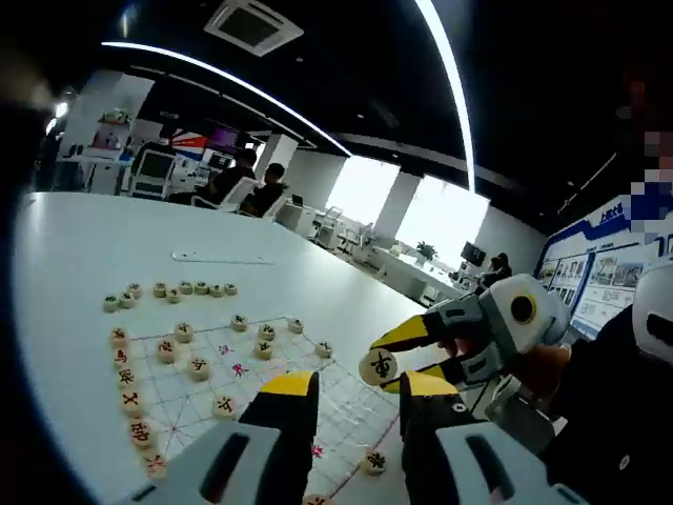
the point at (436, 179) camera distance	433 cm
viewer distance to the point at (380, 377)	14 cm
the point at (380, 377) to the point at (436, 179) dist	504 cm
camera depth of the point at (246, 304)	35 cm
